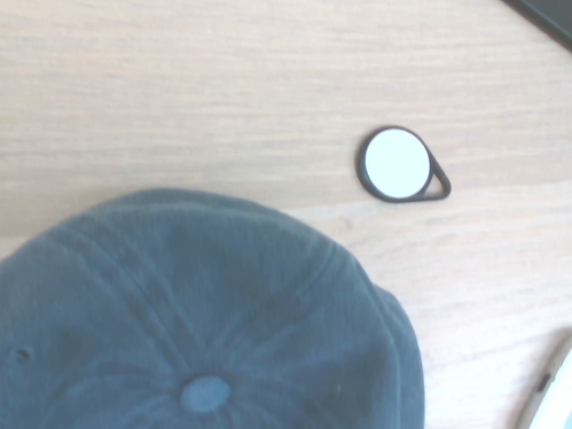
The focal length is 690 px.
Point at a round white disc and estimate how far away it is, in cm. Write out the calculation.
Location: (397, 157)
Edge pixels: (397, 129), (397, 197)
Apparent span = 197 − 129 = 68 px
True span ≈ 3.0 cm
Depth = focal length × true span ÷ apparent span = 690 × 3.0 ÷ 68 = 30.4 cm
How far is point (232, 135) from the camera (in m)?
0.287
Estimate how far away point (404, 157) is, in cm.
30.0
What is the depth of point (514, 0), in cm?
32.5
